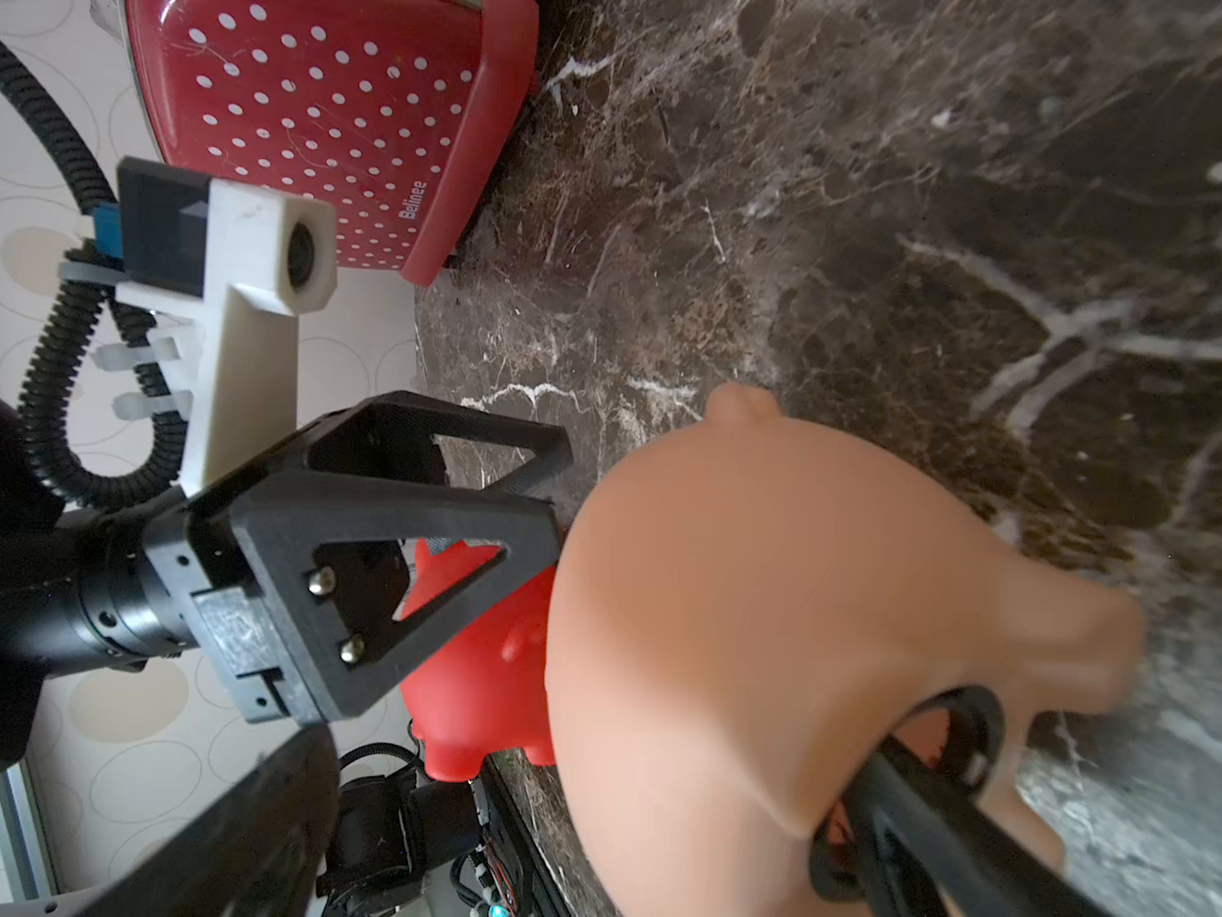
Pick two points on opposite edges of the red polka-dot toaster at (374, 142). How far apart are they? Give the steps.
Actual size: about 19.8 cm
Edge pixels: (157, 142), (504, 142)
Size in the image = 504 - 157 = 347 px
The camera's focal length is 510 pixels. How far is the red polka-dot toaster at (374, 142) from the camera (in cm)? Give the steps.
Distance from the camera = focal length * actual size / size in the image = 510 * 19.8 / 347 = 29.1 cm
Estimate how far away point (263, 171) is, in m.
0.313
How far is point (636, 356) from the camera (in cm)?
24.5
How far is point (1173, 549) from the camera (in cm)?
10.2
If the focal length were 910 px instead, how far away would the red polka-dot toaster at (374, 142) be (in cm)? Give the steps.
Distance from the camera = focal length * actual size / size in the image = 910 * 19.8 / 347 = 51.9 cm
